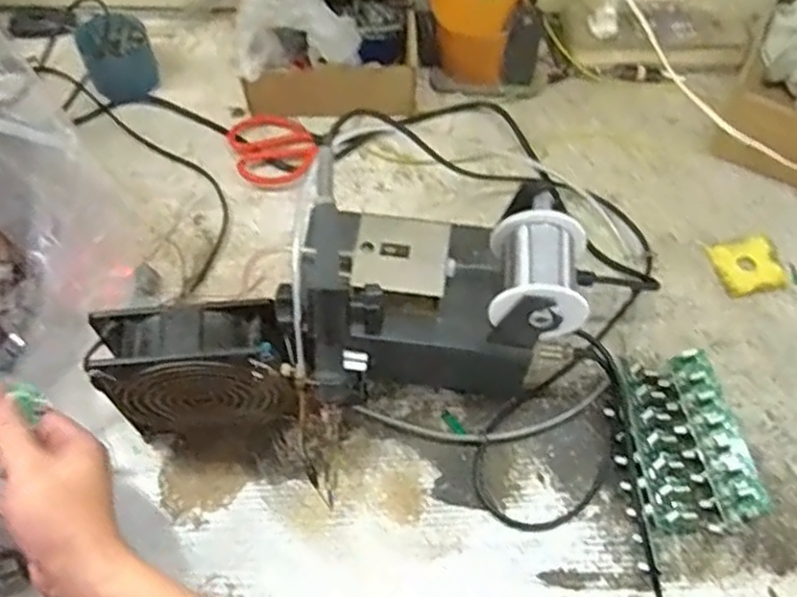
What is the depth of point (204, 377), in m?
0.469
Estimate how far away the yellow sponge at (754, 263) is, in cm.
61.9
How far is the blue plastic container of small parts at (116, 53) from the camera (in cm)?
68.4
